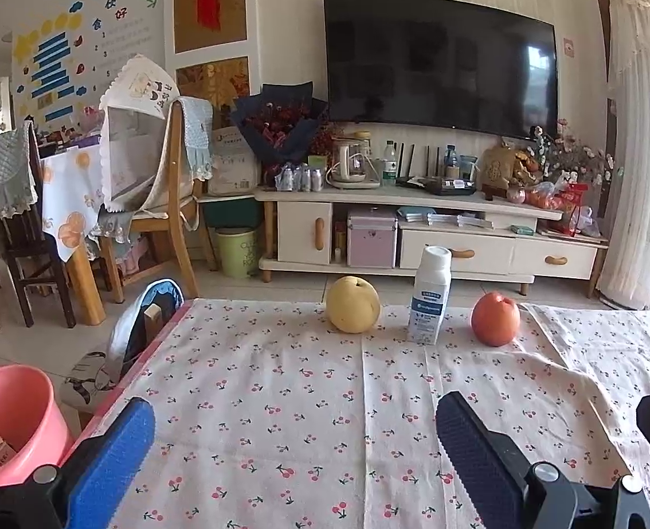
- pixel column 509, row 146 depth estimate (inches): 62.7
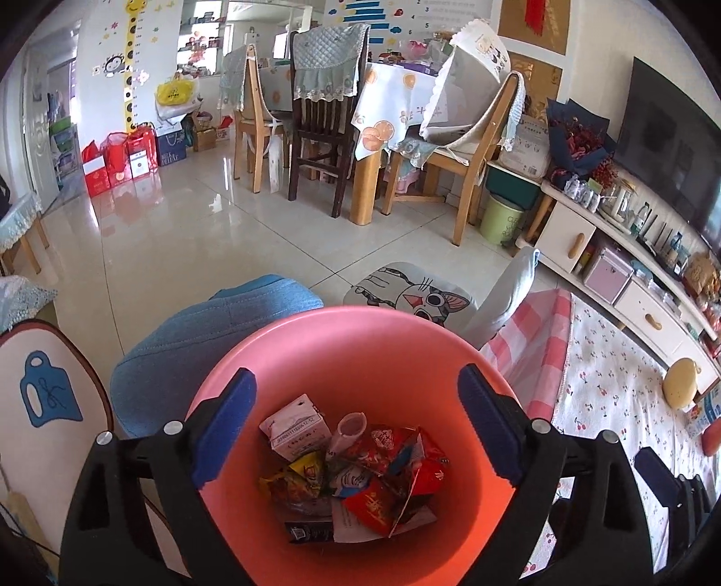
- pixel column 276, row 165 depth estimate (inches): 61.8
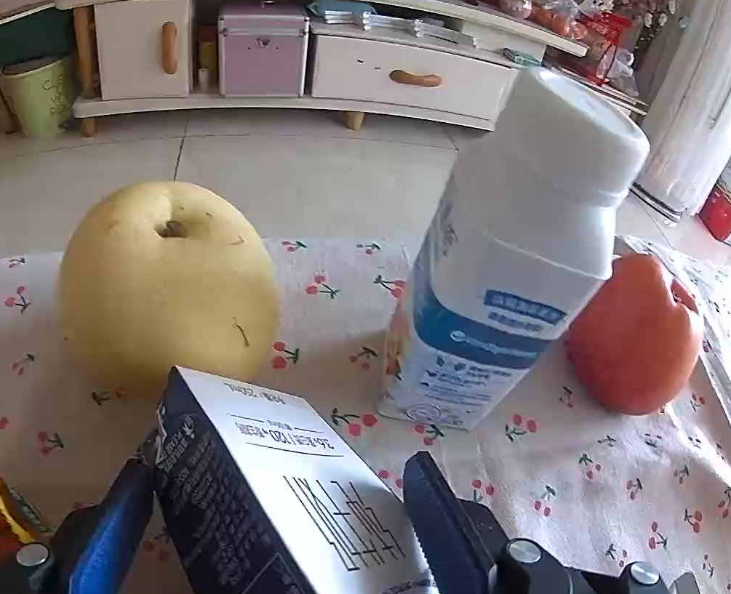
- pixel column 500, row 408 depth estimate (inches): 7.6
